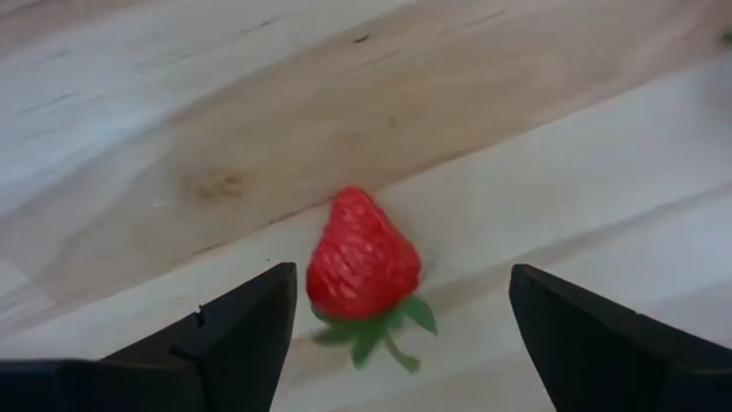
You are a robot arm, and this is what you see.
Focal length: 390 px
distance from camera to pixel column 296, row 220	0.130 metres.
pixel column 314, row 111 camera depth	0.112 metres.
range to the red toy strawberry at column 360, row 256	0.109 metres.
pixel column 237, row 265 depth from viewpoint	0.135 metres.
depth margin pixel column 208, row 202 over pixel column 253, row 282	0.031 metres.
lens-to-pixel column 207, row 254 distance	0.131 metres.
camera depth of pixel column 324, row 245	0.113 metres.
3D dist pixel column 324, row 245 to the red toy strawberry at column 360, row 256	0.012 metres.
